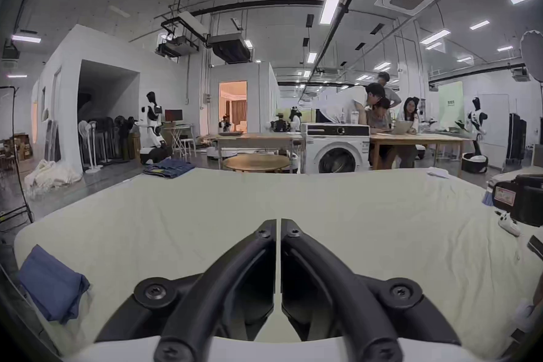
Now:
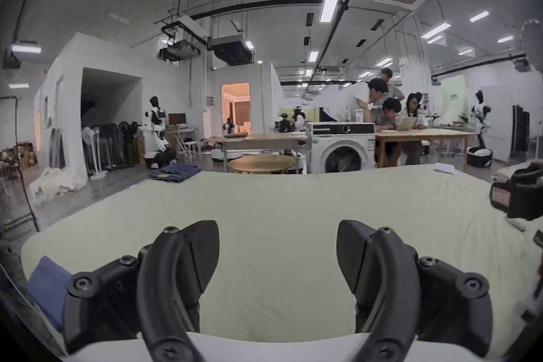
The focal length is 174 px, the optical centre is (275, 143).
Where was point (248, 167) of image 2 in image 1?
[243, 165]
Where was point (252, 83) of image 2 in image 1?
[249, 82]
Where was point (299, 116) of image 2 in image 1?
[295, 117]
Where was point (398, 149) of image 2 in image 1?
[393, 153]
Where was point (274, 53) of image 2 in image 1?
[273, 52]
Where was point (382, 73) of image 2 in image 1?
[379, 77]
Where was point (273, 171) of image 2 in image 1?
[267, 170]
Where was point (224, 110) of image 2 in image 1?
[220, 108]
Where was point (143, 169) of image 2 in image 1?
[138, 165]
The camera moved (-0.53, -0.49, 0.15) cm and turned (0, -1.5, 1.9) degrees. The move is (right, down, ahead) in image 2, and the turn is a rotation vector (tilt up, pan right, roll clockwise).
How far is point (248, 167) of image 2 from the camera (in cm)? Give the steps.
In image 1: (243, 165)
Lens distortion: small
Without the rotation = (243, 165) rotated by (0, 1.5, -1.9) degrees = (248, 166)
Shift in y = 166 - 167 = -1 px, too small to triangulate
Depth ≈ 171.5 cm
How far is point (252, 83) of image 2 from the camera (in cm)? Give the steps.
In image 1: (249, 82)
Lens distortion: small
Without the rotation = (249, 82) rotated by (0, 1.5, -1.9) degrees = (252, 83)
Shift in x = 252 - 252 = 0 px, too small to triangulate
Depth ≈ 620.1 cm
